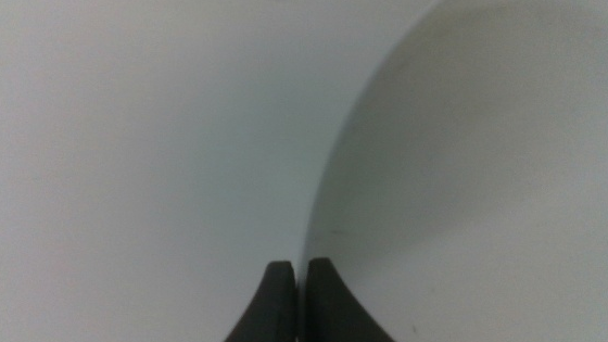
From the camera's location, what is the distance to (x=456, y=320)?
0.16 metres

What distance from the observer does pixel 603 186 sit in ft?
0.56

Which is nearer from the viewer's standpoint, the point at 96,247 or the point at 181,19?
the point at 96,247

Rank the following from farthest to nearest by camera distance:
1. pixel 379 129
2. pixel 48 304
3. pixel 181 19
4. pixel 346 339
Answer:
pixel 181 19, pixel 48 304, pixel 379 129, pixel 346 339

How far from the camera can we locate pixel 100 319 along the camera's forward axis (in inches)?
9.25

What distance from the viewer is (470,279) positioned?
0.16 m

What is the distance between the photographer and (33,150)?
23.9cm

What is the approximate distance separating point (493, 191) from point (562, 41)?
0.175ft

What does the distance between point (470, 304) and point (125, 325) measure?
0.16 m

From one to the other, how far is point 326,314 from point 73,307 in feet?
0.62

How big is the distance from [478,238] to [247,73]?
15.2 cm

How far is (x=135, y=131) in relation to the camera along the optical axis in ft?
0.81

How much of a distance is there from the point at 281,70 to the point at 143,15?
0.08 m

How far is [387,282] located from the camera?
0.513ft

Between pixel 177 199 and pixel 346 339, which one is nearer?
pixel 346 339

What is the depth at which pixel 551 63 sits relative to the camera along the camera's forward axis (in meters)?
0.16

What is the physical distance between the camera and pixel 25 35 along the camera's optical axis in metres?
0.25

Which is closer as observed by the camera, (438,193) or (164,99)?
(438,193)

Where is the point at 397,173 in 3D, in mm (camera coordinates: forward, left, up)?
(154, -29, -1)

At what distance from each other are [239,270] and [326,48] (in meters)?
0.13

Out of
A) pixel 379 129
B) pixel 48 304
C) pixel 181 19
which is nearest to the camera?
pixel 379 129

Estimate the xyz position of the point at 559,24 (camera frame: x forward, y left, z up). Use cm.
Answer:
(16.0, -8.2, 4.7)

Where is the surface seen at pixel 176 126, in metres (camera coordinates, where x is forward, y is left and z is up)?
(0.250, 0.065, 0.023)
